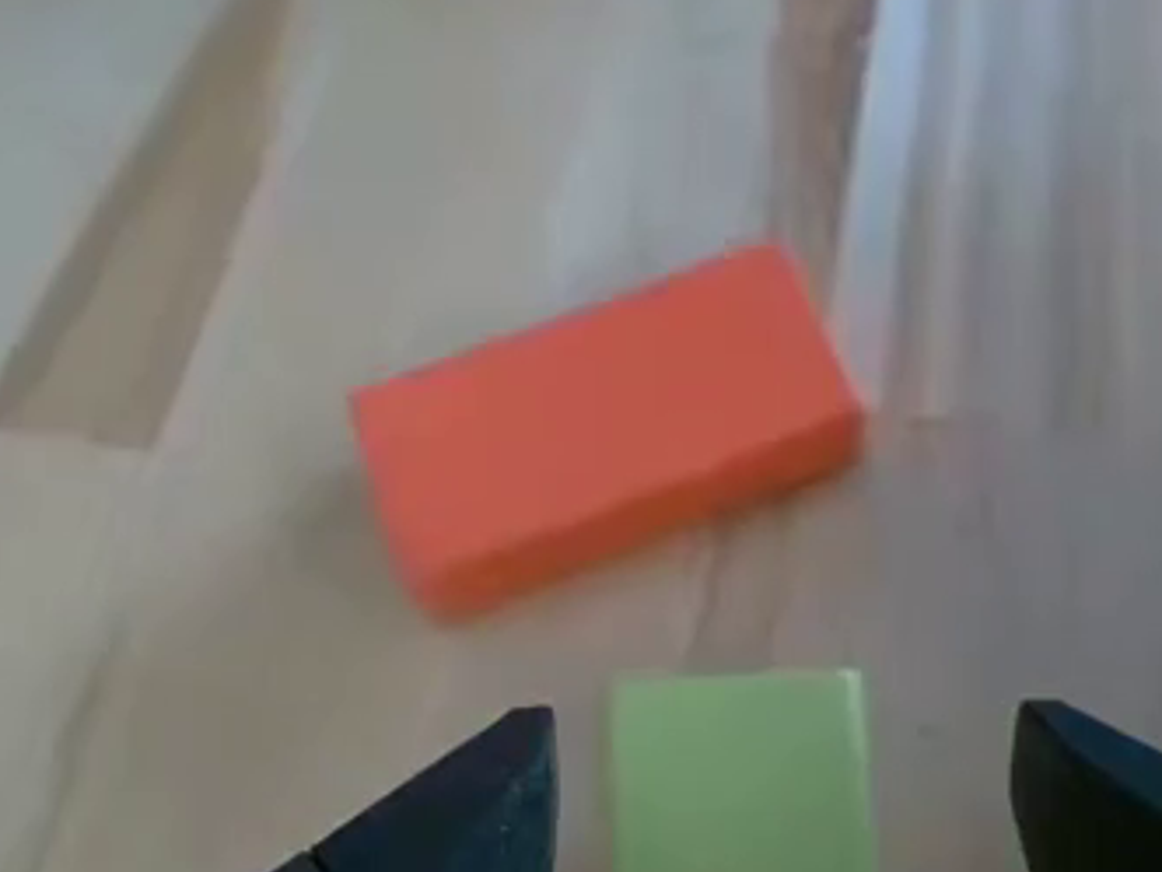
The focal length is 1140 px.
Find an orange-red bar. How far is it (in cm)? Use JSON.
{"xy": [610, 428], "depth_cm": 14.2}
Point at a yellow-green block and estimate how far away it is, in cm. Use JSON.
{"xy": [750, 849], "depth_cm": 11.9}
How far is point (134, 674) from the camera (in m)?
0.152
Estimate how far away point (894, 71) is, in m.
0.175
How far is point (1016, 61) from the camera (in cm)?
17.3
